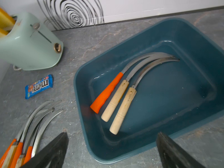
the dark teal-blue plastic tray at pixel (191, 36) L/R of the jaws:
right
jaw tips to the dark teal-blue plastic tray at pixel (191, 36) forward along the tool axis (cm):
20.7
